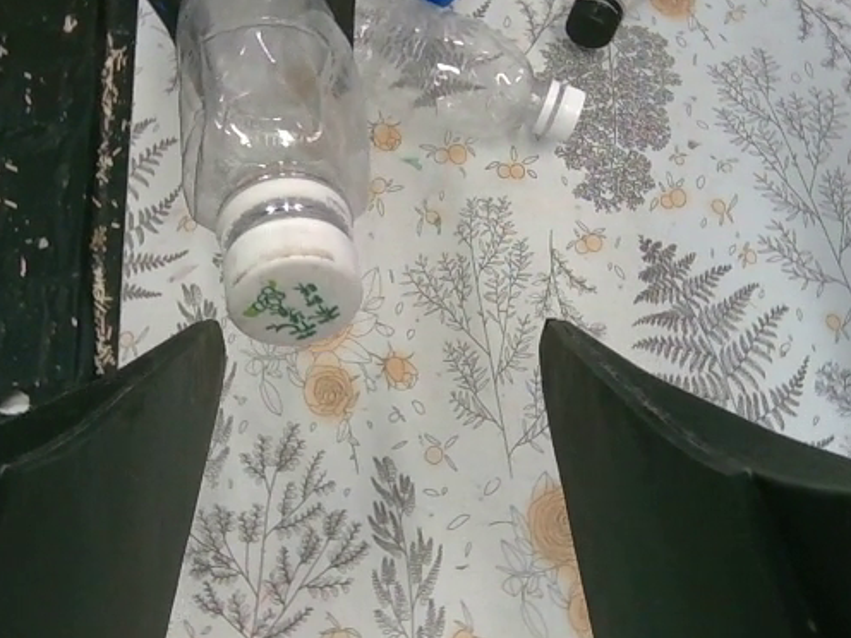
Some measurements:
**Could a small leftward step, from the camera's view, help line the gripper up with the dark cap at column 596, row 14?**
No

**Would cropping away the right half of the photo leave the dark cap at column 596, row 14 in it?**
No

